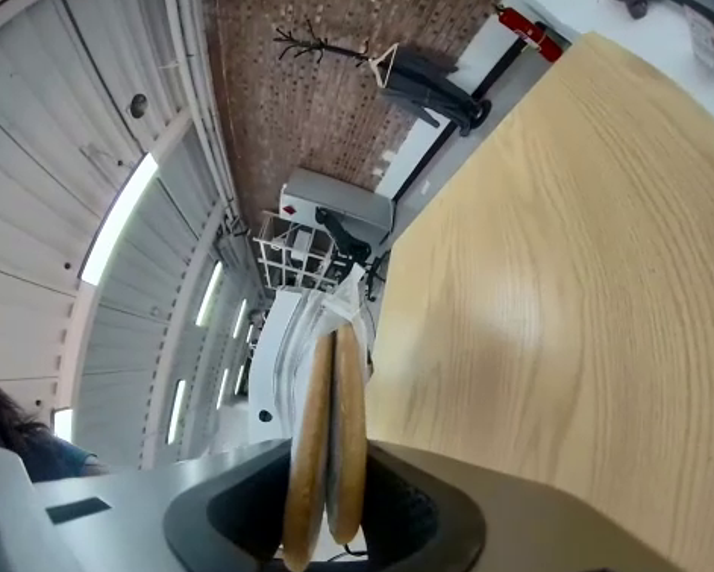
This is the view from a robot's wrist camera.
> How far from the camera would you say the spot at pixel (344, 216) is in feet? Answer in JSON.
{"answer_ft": 9.8}
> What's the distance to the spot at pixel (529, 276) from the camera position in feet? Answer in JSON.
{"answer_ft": 0.7}
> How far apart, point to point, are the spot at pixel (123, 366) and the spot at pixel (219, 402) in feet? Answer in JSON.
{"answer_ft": 7.3}
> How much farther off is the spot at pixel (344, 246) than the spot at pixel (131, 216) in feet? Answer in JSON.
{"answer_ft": 4.5}
